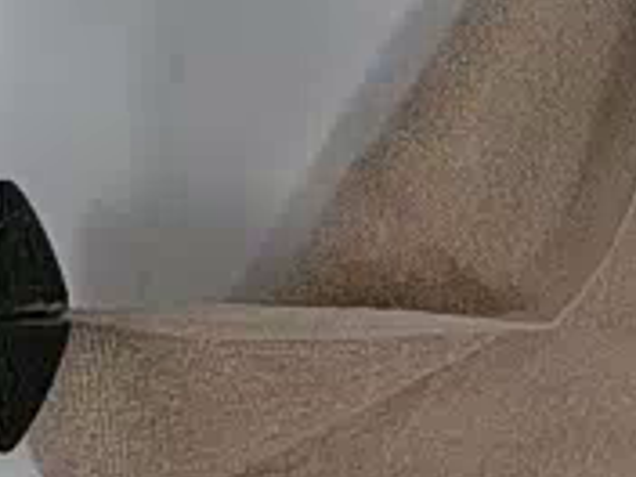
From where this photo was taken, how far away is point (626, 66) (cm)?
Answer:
28.8 cm
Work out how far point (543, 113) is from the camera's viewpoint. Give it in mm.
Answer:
282 mm
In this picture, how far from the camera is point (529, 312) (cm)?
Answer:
28.8 cm
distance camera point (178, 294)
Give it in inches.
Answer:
10.4 in
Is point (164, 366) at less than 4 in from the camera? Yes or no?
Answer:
no
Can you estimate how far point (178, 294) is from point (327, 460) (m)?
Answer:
0.082 m
